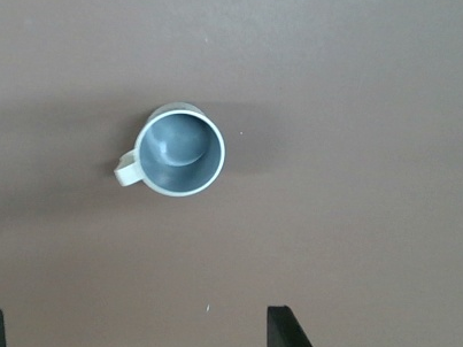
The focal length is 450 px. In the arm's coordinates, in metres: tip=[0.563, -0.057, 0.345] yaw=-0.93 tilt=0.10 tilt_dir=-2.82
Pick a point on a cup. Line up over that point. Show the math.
Cup: at (178, 155)
Going straight down, the gripper lands at: (164, 140)
Gap right in the picture ≈ 0.015 m
Gap up in the picture ≈ -0.018 m
Picture right, in the arm's axes = (cos(yaw), sin(yaw)) = (cos(-0.93), sin(-0.93)) = (0.598, -0.802)
Picture up, in the arm's axes = (-sin(yaw), cos(yaw)) = (0.802, 0.598)
Move = gap right · picture right + gap up · picture up = 0.015 · (0.598, -0.802) + (-0.018) · (0.802, 0.598) = (-0.005, -0.023) m
New position = tip + move = (0.563, -0.057) + (-0.005, -0.023) = (0.558, -0.080) m
Distance to move = √((-0.005)² + (-0.023)²) = 0.024 m
Lined up before the move (within 0.02 m)? 0.024 ≥ 0.02, so no
